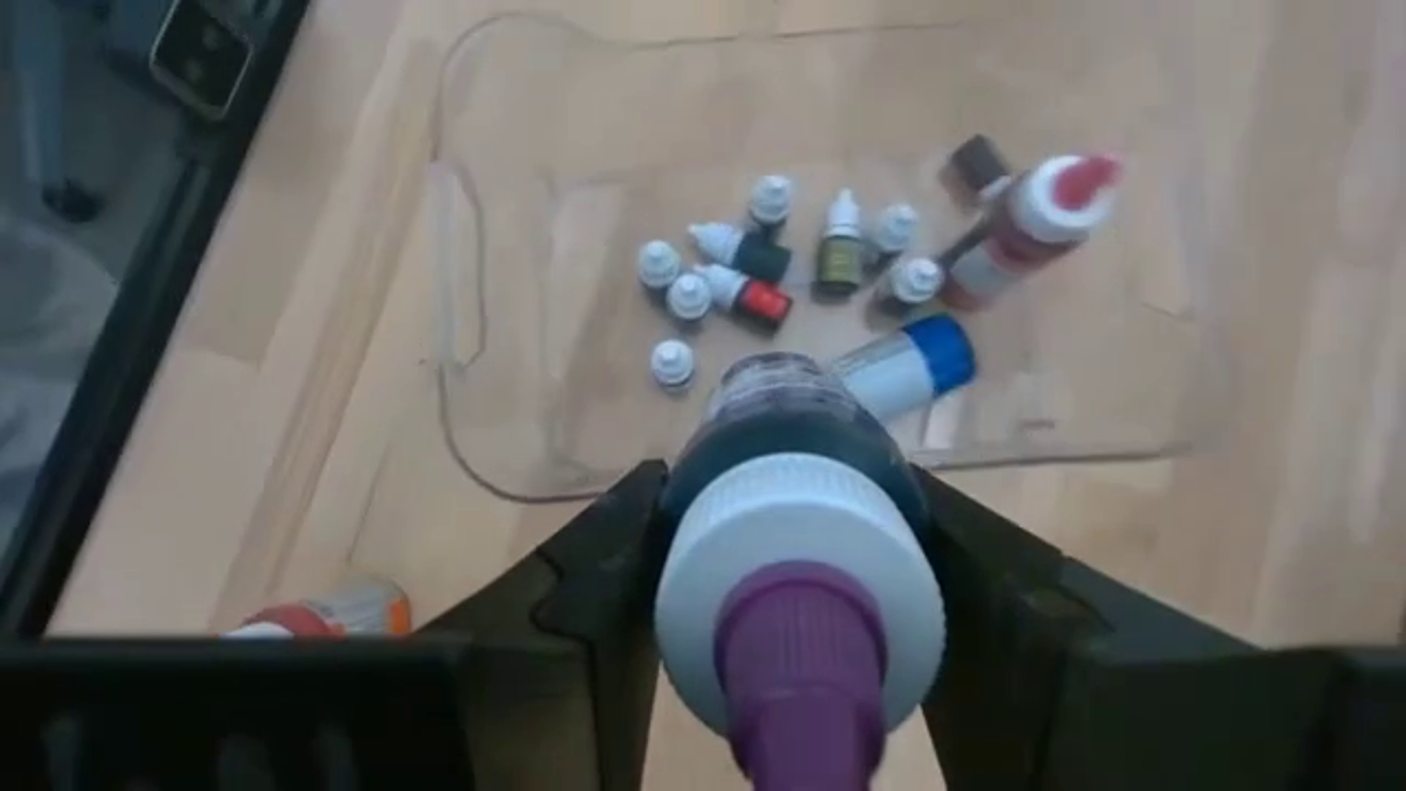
the bottle @ (1051, 209) depth value:
24.3 cm
the bottle @ (1051, 209) width across:
3.1 cm
